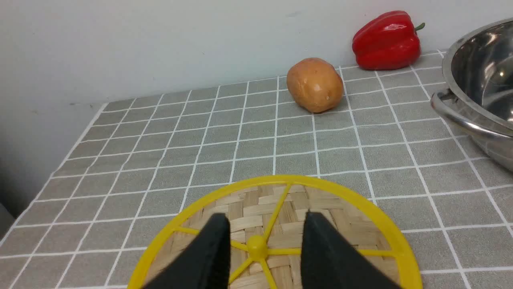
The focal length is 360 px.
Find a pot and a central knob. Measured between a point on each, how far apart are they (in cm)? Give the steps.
Pot: at (474, 104), depth ≈ 29.5 cm
Central knob: at (257, 243), depth ≈ 26.9 cm
Difference in the image plane ≈ 20.5 cm
Depth difference = 29.5 - 26.9 = 2.6 cm
Total distance = sqrt(difference in the image plane^2 + depth difference^2) = sqrt(20.5^2 + 2.6^2) = 20.7 cm
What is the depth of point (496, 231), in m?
0.279
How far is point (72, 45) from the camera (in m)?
0.542
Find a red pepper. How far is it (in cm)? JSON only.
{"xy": [385, 40], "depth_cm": 47.8}
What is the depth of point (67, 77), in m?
0.574
